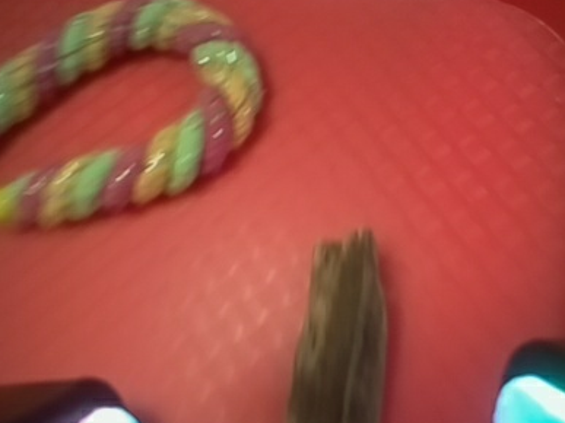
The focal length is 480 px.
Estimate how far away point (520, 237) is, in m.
0.14
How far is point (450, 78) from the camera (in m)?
0.15
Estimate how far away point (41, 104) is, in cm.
16.8
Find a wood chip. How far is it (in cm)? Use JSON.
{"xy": [339, 385], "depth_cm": 12.2}
